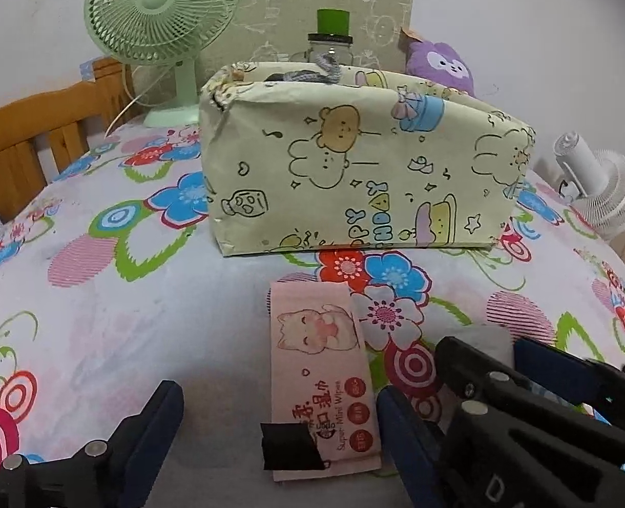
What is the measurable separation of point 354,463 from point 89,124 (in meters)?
0.748

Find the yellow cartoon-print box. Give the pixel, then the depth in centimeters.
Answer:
(356, 169), 15.2 centimeters

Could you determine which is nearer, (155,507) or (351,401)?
(155,507)

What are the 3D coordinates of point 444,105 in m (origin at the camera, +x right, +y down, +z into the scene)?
(0.066, -0.075, 0.134)

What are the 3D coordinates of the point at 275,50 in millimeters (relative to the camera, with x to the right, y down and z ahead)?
(-59, -403, 523)

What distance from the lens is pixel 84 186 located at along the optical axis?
0.264m

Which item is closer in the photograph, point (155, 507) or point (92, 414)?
point (155, 507)

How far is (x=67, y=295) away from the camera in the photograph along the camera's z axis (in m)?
0.146

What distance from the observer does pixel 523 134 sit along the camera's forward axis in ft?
0.486

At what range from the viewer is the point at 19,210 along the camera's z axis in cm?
56.8

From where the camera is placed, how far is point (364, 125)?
0.137 m

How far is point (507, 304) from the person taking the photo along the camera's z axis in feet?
0.545

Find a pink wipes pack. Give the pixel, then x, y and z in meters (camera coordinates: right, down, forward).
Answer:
(318, 380), at (0.003, 0.049, 0.116)

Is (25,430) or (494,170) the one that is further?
(494,170)

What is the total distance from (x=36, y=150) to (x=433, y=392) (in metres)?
0.875

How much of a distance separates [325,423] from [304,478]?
0.022 meters

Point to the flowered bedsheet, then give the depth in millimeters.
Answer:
[80,313], 136 millimeters

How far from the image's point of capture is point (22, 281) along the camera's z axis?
15.1 cm

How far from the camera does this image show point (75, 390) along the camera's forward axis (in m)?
0.102

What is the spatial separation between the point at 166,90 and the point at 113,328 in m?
0.557
